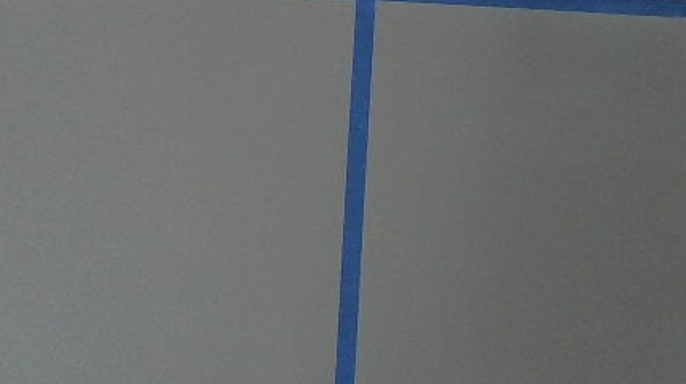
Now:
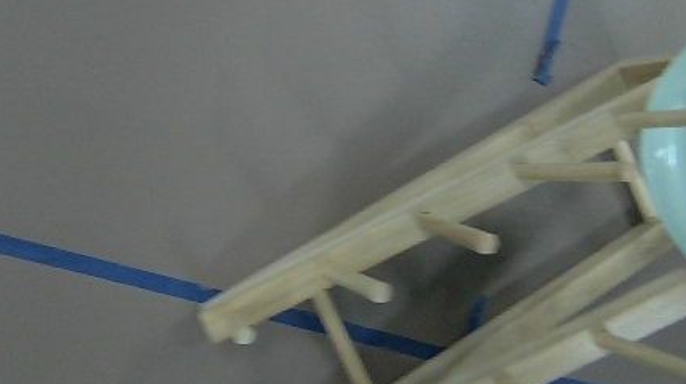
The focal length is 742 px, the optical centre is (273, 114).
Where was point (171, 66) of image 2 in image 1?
out of view
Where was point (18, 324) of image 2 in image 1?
[635, 84]
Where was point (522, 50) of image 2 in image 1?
out of view
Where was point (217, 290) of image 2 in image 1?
out of view
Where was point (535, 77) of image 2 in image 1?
out of view
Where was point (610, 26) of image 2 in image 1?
out of view
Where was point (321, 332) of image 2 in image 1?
out of view
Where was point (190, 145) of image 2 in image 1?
out of view
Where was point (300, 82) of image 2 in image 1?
out of view
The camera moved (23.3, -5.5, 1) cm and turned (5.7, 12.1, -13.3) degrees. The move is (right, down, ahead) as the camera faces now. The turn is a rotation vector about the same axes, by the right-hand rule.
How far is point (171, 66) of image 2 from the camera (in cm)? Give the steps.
Match in image 1: out of view, so can't triangulate
Depth by eye ≈ 42.1 cm
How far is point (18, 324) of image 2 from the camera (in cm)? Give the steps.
Match in image 1: (635, 84)
Lens distortion: small
With the camera's turn undone = (635, 84) rotated by (-5.7, -12.1, 13.3) degrees = (449, 218)
Disparity in x = 449 - 18 = 431 px
Pixels from centre = 449 - 273 = 176 px
Depth = (focal length · move right - pixels from centre · move ahead) / disparity = (742 · 23.3 - 176 · 1) / 431 = (17288.6 - 176) / 431 = 17112.6 / 431 = 39.7 cm
